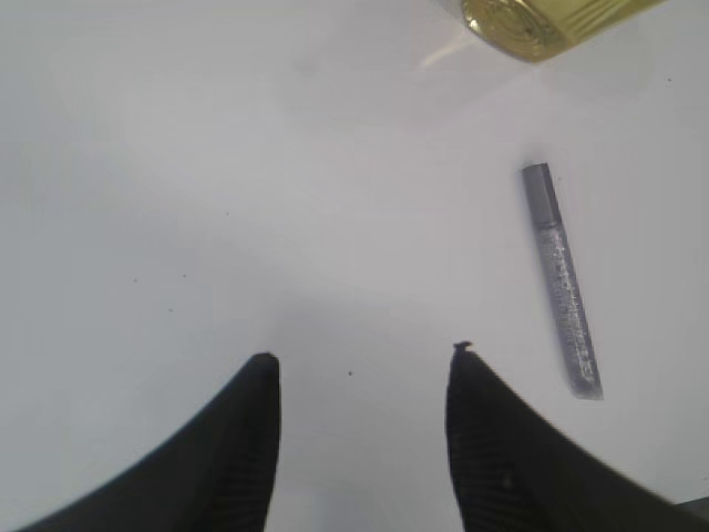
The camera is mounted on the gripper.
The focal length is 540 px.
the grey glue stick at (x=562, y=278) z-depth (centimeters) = 28.1
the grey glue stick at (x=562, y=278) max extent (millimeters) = 126
